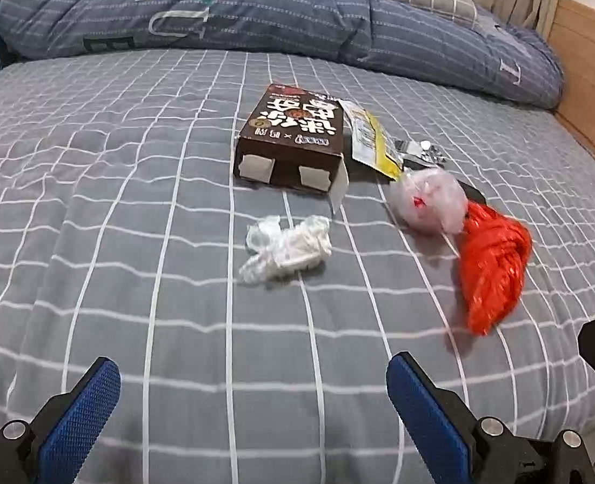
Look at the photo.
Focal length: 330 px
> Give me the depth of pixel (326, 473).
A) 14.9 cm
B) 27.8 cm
A
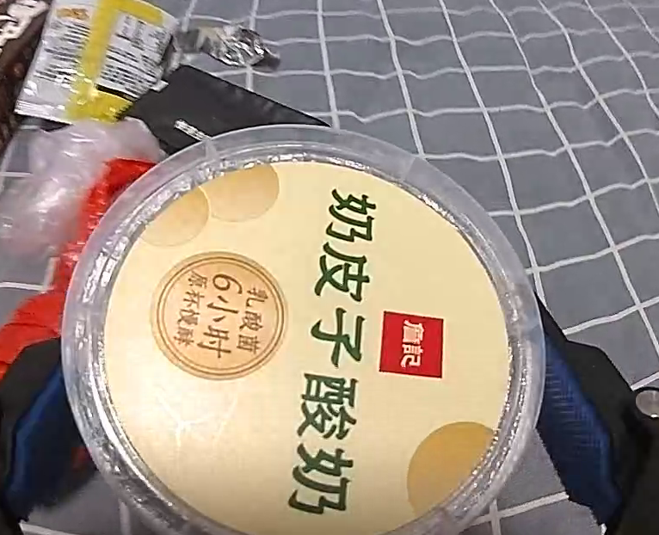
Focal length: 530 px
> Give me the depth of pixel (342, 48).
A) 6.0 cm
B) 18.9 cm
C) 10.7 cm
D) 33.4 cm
D
